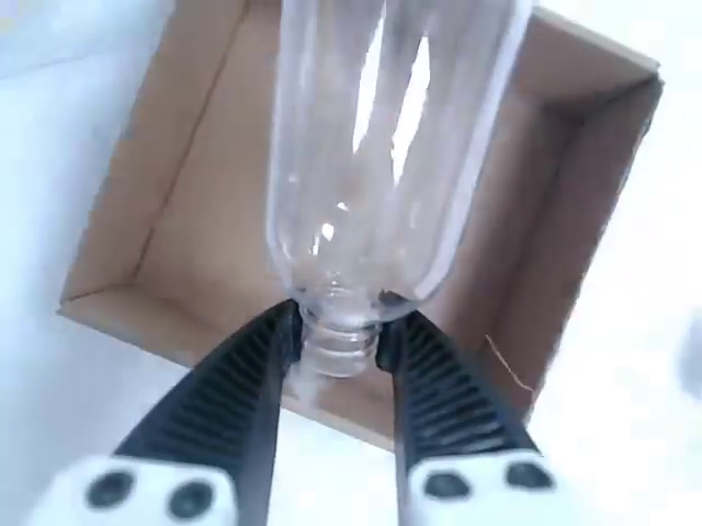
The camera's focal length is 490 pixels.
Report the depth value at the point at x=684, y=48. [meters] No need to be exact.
0.23 meters from the camera.
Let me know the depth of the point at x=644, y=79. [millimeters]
The depth is 167 millimeters.
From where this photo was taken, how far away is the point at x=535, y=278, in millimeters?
Roughly 196 millimeters from the viewpoint.
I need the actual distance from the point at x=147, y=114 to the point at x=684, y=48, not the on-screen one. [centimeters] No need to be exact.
Just about 24 centimeters.
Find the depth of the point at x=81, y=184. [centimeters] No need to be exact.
It's about 21 centimeters away.
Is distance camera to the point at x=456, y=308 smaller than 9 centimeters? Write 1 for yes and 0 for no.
0
